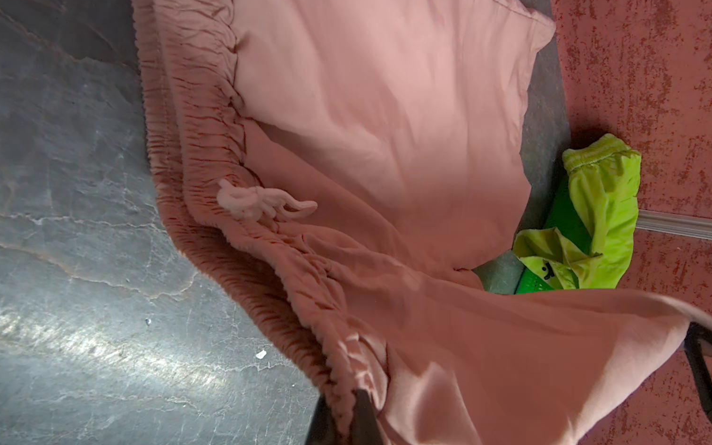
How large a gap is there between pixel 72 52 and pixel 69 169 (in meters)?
0.05

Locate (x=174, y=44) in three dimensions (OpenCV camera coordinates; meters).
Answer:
(-0.100, -0.091, 0.172)

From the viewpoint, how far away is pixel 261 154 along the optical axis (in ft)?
0.71

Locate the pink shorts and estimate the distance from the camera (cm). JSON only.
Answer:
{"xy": [382, 95], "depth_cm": 29.2}

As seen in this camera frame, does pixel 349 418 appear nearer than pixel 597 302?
Yes

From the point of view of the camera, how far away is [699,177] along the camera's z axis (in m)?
0.67

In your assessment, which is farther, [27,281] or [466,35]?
[466,35]

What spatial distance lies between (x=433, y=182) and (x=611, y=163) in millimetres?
446

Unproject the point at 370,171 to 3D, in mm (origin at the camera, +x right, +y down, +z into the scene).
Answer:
(12, -43, 290)

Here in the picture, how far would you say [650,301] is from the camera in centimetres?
31.3

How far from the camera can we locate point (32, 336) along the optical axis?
0.15 meters

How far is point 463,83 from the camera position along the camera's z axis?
0.38 meters

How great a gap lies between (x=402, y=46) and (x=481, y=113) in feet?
0.55

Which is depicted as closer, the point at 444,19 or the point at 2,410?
the point at 2,410

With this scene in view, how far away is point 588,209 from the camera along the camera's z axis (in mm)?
578

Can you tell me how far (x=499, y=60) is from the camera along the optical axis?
1.383 feet

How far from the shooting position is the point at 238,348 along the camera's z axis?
241mm

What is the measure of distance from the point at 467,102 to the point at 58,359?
0.42 metres
